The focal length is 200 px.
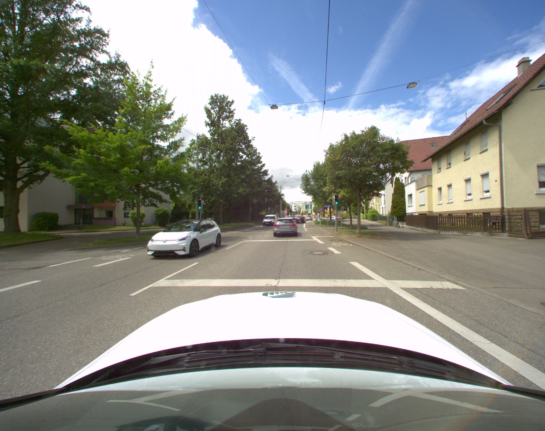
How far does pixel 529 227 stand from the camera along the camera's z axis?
1192 centimetres

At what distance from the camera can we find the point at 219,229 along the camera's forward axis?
11.4 metres

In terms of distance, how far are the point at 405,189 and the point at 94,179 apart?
33.9 m

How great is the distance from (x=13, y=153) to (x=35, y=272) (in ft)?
53.3

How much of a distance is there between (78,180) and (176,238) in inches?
293

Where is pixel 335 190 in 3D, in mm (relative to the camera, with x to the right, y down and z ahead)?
(6094, -2395, 20970)

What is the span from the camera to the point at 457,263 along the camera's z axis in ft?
21.1

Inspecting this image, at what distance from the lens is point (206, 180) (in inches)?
914

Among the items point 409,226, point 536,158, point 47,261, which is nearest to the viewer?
point 47,261

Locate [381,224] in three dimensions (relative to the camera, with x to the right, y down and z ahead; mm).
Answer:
(16405, 1517, 31697)

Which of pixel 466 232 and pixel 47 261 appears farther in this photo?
pixel 466 232

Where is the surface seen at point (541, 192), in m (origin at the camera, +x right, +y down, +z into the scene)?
(15.34, -1.23, 11.81)

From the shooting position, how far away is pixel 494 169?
13.1m

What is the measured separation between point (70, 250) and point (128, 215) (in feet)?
58.9

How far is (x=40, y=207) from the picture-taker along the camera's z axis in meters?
22.7

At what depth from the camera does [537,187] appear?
39.0ft

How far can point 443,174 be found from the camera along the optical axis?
1985 centimetres

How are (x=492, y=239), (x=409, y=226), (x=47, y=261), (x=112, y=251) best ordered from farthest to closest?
(x=409, y=226) → (x=492, y=239) → (x=112, y=251) → (x=47, y=261)

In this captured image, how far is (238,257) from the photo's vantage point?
786cm

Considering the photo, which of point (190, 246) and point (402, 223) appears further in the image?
point (402, 223)

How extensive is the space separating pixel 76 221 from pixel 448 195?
43.7m

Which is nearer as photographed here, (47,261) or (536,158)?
(47,261)

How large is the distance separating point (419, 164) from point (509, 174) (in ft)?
59.9
